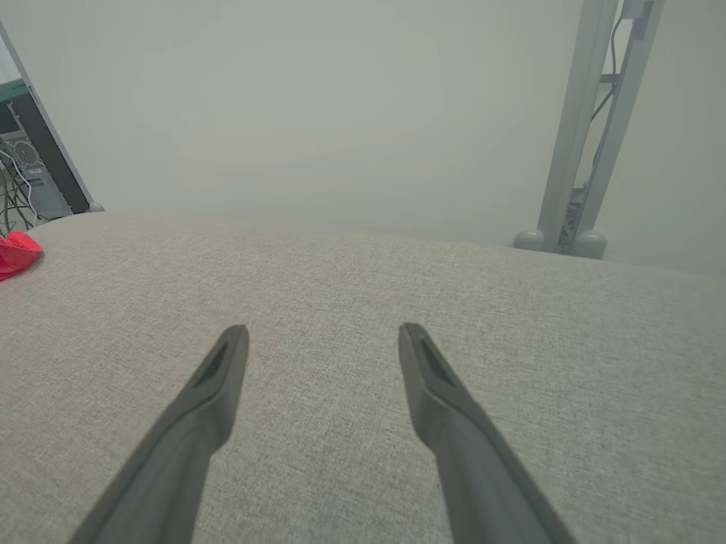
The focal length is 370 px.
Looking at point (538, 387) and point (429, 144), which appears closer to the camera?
point (538, 387)

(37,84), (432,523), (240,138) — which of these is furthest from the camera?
(37,84)

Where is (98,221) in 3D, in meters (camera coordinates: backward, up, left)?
(-0.455, 0.067, 0.346)

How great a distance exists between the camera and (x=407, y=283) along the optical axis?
10.55 inches

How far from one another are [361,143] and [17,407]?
522 millimetres

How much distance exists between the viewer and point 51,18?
0.62 m

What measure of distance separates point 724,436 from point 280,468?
0.612 feet

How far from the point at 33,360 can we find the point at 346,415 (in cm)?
21.8

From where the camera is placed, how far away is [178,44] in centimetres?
58.8

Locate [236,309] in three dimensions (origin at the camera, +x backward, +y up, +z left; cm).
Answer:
(-25.1, -2.6, 8.9)

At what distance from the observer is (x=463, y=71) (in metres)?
0.49

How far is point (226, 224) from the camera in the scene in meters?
0.41

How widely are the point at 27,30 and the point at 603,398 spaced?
1.03 metres

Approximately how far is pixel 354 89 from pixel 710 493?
21.55 inches

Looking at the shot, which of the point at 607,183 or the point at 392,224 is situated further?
the point at 392,224

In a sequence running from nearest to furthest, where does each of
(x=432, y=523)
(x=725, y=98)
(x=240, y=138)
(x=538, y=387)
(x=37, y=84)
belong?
(x=432, y=523), (x=538, y=387), (x=725, y=98), (x=240, y=138), (x=37, y=84)

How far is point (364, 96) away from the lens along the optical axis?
0.55 meters

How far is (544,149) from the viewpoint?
0.52 m

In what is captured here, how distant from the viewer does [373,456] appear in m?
0.15

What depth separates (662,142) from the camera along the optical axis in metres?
0.47

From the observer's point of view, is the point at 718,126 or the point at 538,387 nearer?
the point at 538,387

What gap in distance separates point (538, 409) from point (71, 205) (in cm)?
180.6

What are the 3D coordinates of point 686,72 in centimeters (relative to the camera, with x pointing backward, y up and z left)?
(-43.2, 21.0, -34.0)
